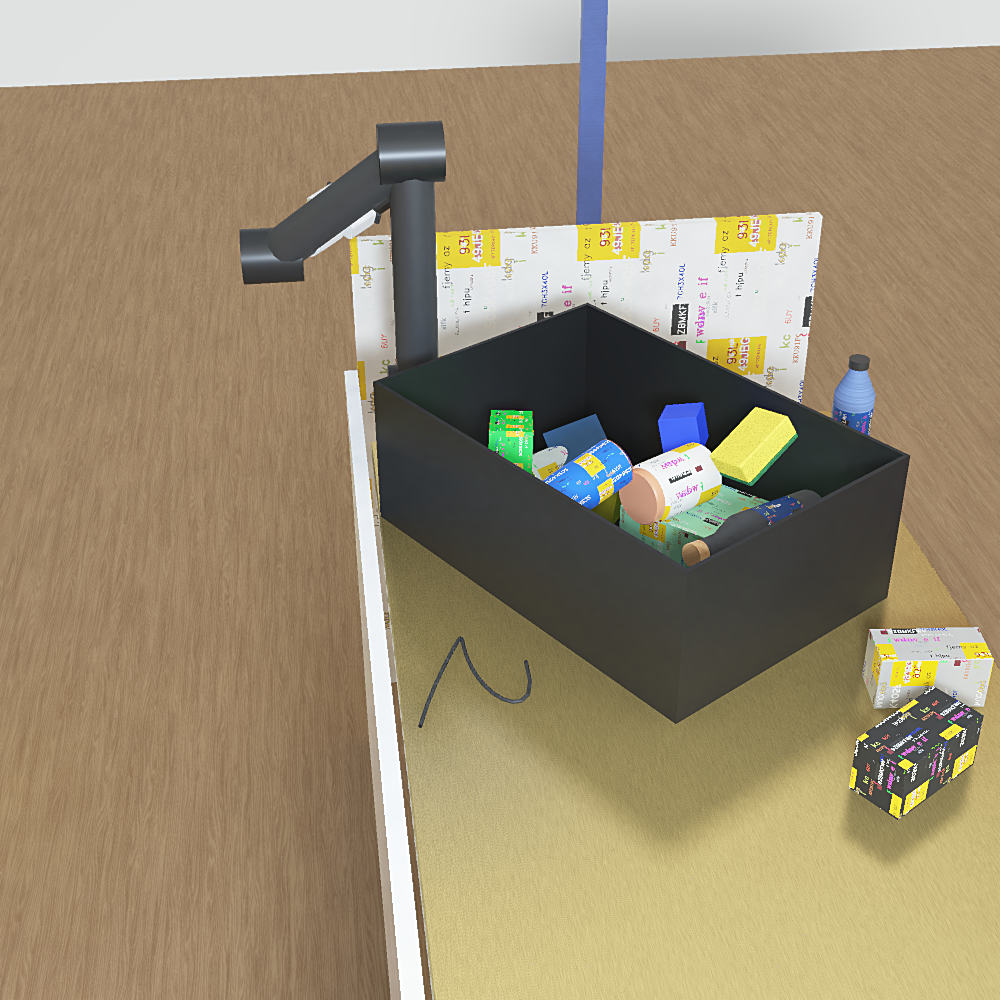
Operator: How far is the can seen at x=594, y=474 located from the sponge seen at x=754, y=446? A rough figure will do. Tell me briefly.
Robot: roughly 0.2 meters
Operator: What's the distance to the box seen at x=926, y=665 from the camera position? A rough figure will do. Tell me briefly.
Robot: That's 1.8 meters.
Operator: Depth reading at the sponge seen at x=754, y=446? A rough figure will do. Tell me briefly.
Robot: Roughly 1.9 meters.
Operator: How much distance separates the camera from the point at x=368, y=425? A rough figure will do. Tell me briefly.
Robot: I'd estimate 2.6 meters.
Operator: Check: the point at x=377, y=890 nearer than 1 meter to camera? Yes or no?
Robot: no
